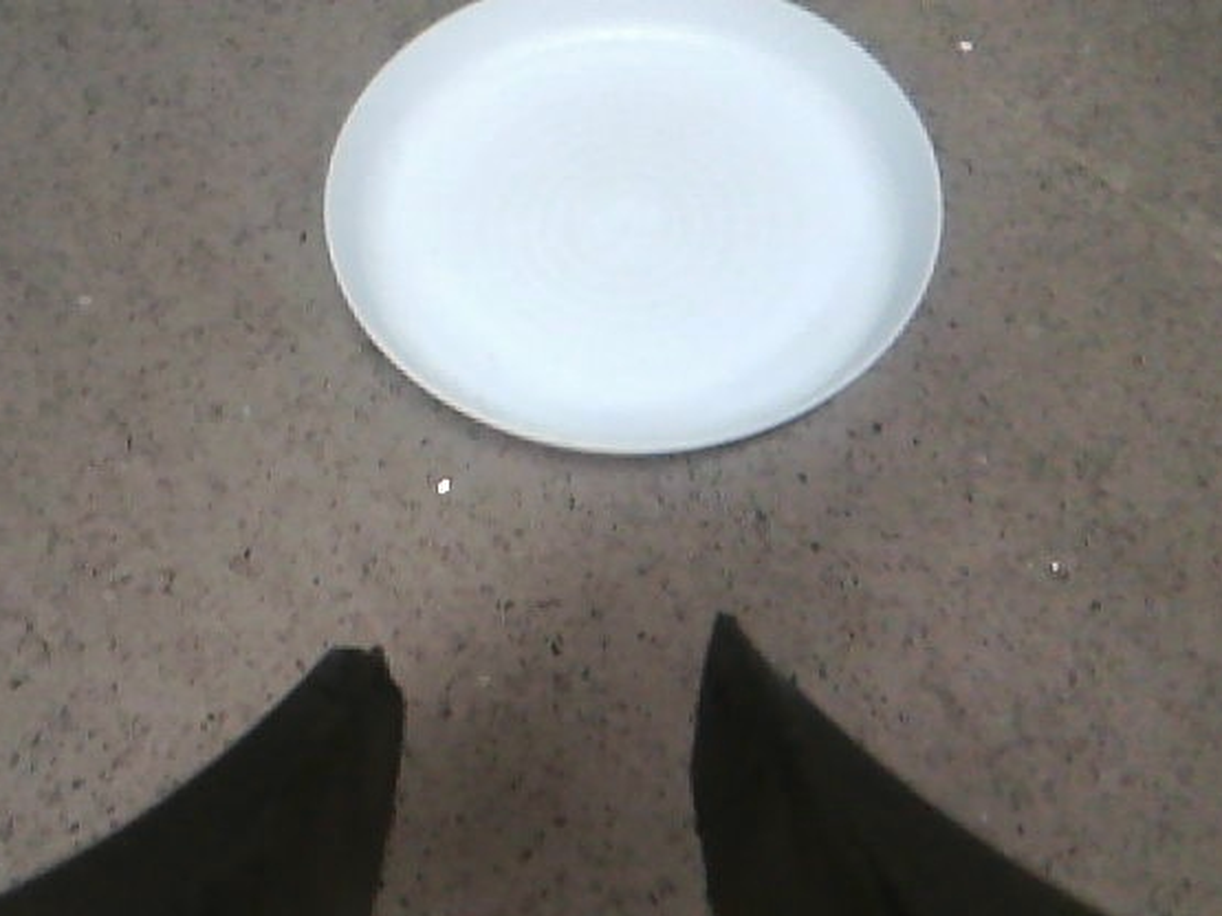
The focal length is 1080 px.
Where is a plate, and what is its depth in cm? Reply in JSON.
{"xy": [630, 225], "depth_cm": 33.9}
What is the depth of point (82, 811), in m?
0.271
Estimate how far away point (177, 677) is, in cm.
28.5
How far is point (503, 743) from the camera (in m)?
0.274
